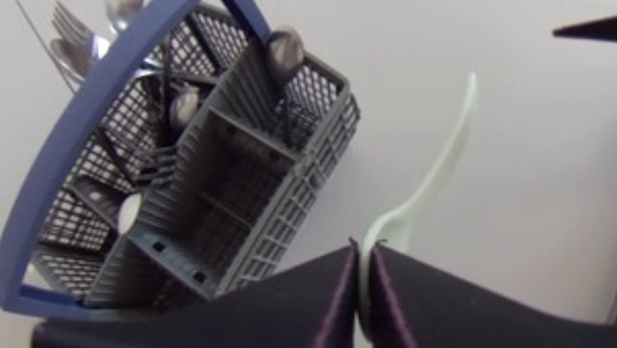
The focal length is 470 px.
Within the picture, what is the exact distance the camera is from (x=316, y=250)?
38.0 centimetres

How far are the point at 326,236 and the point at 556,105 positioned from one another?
0.241 metres

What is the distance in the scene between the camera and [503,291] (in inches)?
13.88

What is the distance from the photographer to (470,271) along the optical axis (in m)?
0.360

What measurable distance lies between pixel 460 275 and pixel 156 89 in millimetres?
277

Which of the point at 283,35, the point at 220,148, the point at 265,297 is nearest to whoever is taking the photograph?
the point at 265,297

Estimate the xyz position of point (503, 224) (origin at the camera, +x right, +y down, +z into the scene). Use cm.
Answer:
(16.2, 4.4, 36.5)

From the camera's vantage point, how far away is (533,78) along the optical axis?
390 mm

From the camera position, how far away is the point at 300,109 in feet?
1.253

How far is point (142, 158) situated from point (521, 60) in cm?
34.1

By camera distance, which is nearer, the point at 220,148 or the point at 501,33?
the point at 220,148

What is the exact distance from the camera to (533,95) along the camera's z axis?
15.22 inches

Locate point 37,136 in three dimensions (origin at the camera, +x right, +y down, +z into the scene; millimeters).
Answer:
(-293, -34, 440)

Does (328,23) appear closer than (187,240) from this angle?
No

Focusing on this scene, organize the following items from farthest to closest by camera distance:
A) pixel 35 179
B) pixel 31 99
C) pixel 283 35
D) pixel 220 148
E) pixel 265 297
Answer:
pixel 31 99
pixel 220 148
pixel 283 35
pixel 35 179
pixel 265 297

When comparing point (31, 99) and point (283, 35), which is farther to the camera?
point (31, 99)

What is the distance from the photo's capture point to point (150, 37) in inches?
7.74

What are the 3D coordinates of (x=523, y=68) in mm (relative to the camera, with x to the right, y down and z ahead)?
(200, -97, 393)

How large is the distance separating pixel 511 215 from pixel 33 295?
1.161 feet

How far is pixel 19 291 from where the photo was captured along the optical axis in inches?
7.73

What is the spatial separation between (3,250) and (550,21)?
481 millimetres

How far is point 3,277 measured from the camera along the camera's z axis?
18.5 cm

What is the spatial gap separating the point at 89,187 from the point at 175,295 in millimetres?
119
